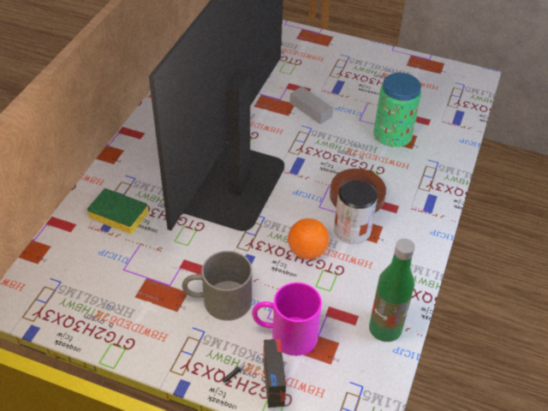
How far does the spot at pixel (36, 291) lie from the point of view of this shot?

1.38 m

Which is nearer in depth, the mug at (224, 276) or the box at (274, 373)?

The box

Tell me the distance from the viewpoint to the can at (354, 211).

1.41 m

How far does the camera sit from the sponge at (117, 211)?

1.48 m

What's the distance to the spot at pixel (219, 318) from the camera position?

1.35 m

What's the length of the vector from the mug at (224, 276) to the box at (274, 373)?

0.25 m

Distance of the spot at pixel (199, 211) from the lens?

1.51 m

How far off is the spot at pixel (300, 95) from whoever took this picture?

1.74 m

